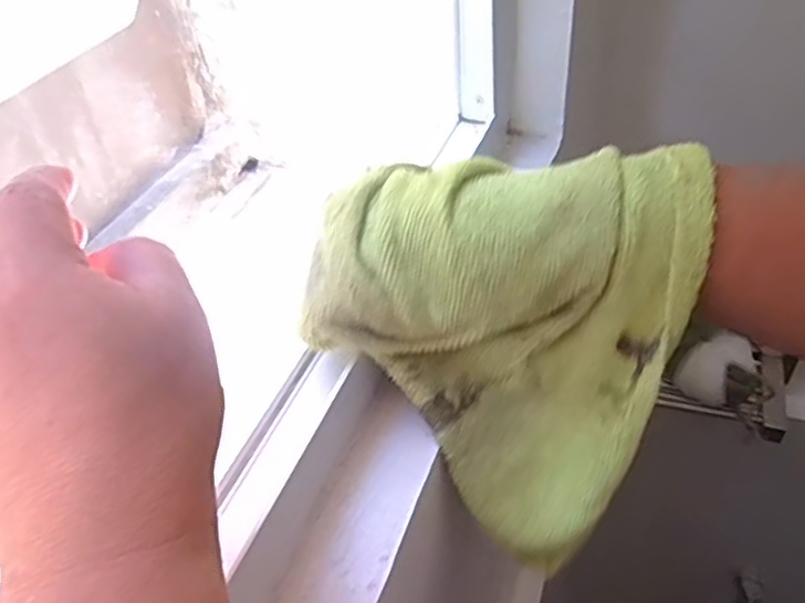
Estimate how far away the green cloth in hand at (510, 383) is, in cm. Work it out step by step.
Opposite edges: (546, 167), (549, 572)
Real size ≈ 18.1 cm
Size in pixels = √((549 − 546)² + (572 − 167)²) = 405 px
Focal length ≈ 710 px
Distance from the camera = focal length × real size ÷ size in pixels = 710 × 18.1 ÷ 405 = 31.7 cm
